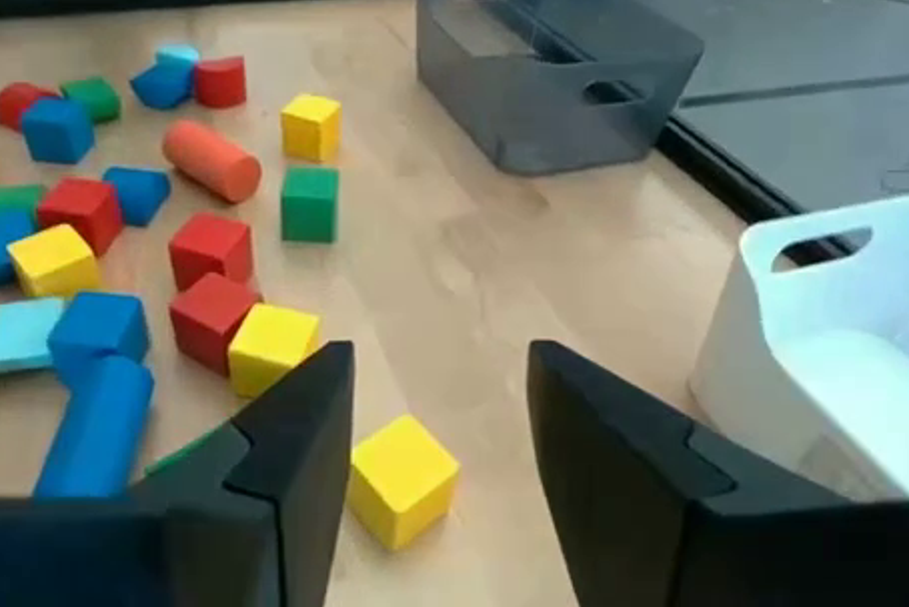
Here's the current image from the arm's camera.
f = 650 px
(1) Please determine whether the white bin at (875,349) is within 200 millimeters of the gripper's fingertips in straight-line distance.
1) No 2) Yes
Solution: 1
(2) Pick right or left: which side of the blocks at (55,263) is the white bin at (875,349) on in the image?
1) right 2) left
Solution: 1
